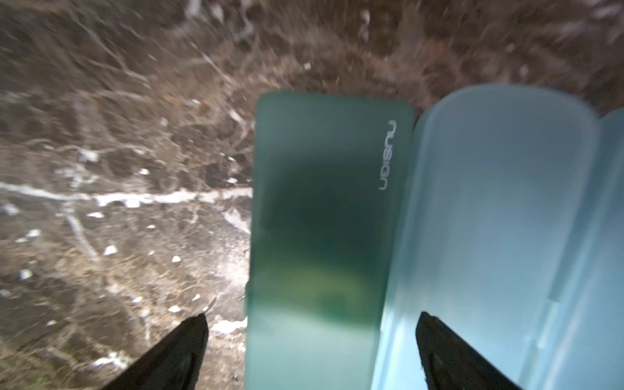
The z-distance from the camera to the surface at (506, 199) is 10.4 cm.
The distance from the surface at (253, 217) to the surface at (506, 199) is 12.1 cm.
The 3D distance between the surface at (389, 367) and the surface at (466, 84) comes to 14.7 cm.
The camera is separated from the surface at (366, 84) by 11.3 cm.
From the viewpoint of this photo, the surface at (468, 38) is 10.6 cm away.
